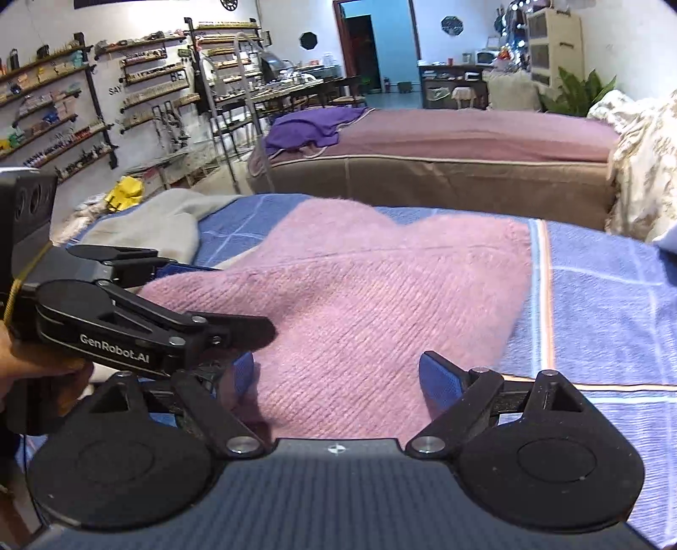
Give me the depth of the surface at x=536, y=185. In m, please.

The depth is 0.728 meters.

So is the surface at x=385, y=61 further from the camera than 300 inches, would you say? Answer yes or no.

No

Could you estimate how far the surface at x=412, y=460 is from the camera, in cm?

Estimated at 5.3 centimeters.

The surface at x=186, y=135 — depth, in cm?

I'd say 296.4 centimeters.

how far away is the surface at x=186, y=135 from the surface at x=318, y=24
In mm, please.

They're about 2946 millimeters apart.

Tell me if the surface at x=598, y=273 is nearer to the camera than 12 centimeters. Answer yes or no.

No

